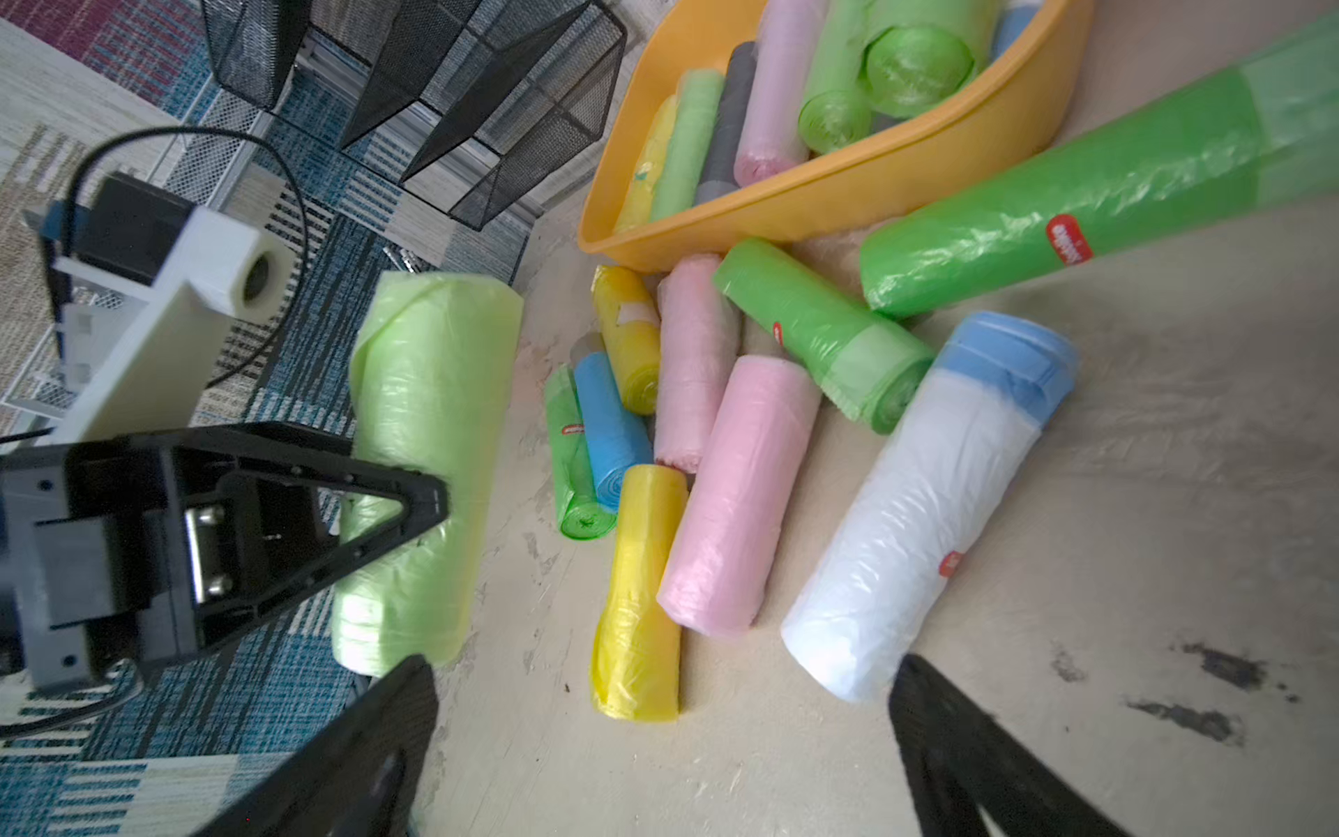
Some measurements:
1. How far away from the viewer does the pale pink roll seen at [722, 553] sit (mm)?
233 millimeters.
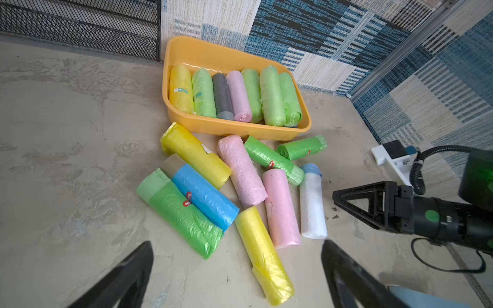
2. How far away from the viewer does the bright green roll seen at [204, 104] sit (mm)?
359 millimeters.
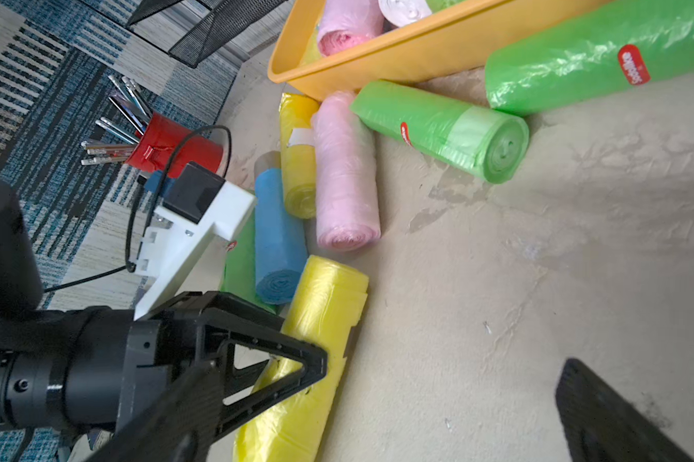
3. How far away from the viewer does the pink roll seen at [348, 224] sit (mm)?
262 millimeters.
